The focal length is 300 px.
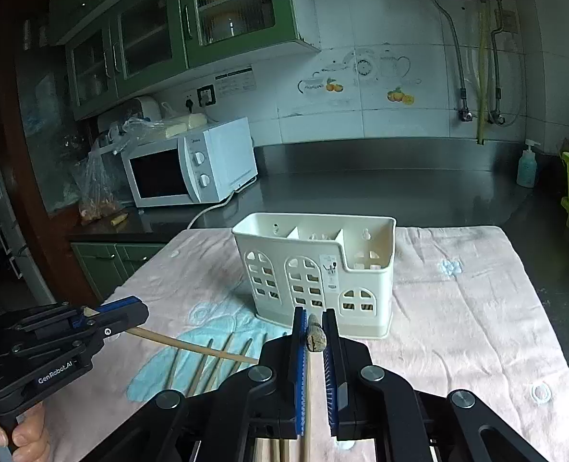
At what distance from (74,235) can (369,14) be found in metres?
1.48

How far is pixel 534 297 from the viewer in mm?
327

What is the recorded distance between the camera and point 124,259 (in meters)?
0.99

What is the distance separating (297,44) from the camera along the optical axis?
773mm

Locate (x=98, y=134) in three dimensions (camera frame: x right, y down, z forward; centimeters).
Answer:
(-95.5, -49.4, 123.2)

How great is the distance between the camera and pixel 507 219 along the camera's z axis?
0.57m

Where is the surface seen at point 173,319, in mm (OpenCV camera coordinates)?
(-185, 143, 448)

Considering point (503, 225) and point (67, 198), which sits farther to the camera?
point (67, 198)

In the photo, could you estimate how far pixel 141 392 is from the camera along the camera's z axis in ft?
1.05

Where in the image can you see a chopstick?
(196, 347)

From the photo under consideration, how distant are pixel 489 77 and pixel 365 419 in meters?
1.15

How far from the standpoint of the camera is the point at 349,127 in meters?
1.06

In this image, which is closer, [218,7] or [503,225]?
[503,225]

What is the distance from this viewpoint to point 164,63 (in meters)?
0.82

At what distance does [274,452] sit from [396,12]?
3.984 ft

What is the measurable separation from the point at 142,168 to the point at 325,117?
0.72 m

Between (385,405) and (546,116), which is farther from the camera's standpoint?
(546,116)

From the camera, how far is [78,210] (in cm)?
117.2
